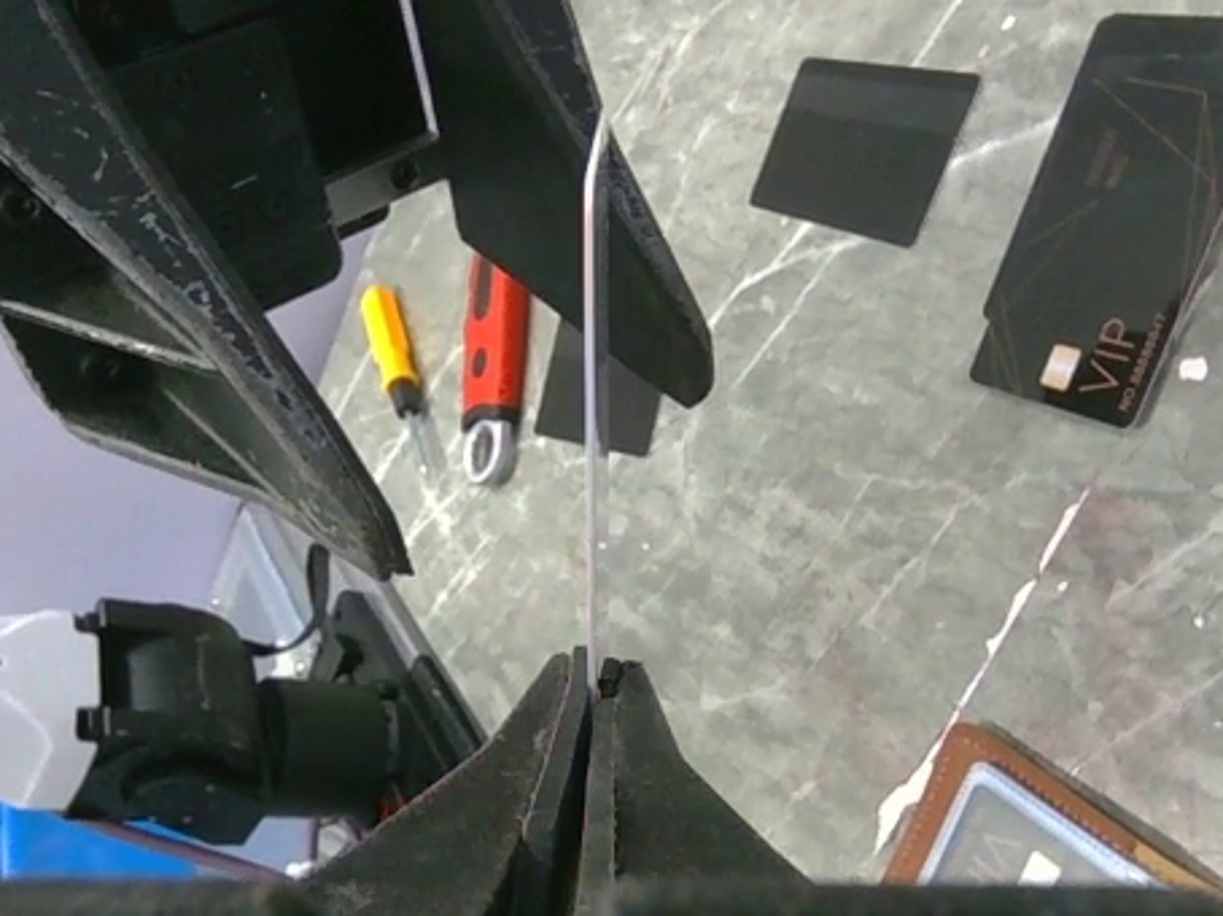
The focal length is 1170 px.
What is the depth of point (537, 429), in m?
0.508
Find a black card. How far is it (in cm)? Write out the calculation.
Position in the image: (1130, 200)
Endpoints: (1048, 402), (1178, 82)
Apparent size = sqrt((1178 - 1048)^2 + (402 - 82)^2) = 345 px
Real size ≈ 8.5 cm
Depth = focal length * real size / apparent size = 1170 * 8.5 / 345 = 28.8 cm
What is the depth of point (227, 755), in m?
0.471
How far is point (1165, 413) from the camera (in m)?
0.282
